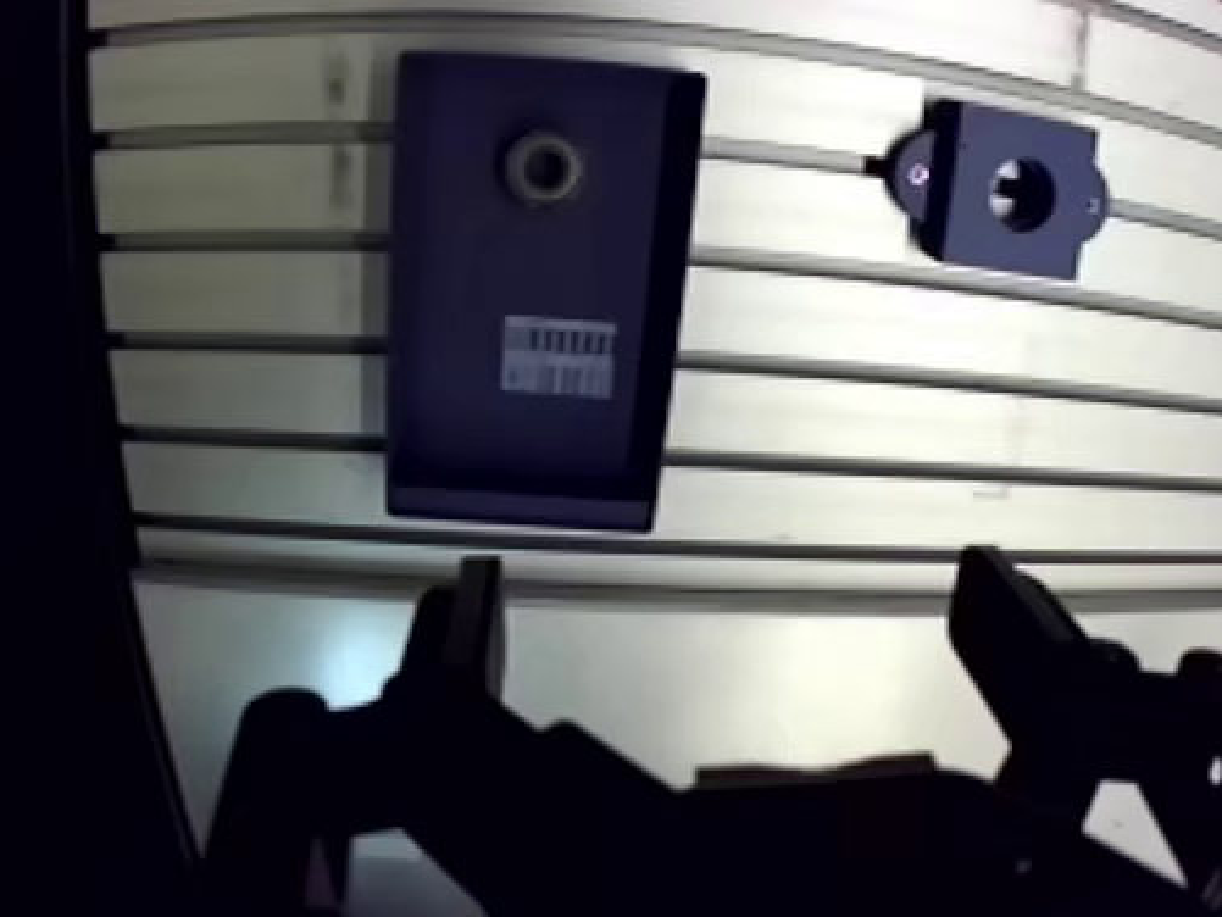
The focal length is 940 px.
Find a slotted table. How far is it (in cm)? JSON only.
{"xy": [1001, 415], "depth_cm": 44.8}
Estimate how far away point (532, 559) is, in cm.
48.0
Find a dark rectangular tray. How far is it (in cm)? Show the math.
Location: (525, 452)
Opposite edges: (520, 522), (552, 59)
Span in pixels = √((552 − 520)² + (522 − 59)²) = 464 px
True span ≈ 20.9 cm
Distance from the camera = focal length × true span / span in pixels = 940 × 20.9 / 464 = 42.3 cm
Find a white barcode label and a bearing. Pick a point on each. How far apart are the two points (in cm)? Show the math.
White barcode label: pixel (559, 357), depth ≈ 42.6 cm
Bearing: pixel (542, 169), depth ≈ 38.8 cm
Gap in the image plane ≈ 7.8 cm
Depth gap = 42.6 − 38.8 = 3.8 cm
Total distance = √(gap in the image plane² + depth gap²) = √(7.8² + 3.8²) = 8.7 cm
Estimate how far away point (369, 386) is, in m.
0.439
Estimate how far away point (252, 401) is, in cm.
44.0
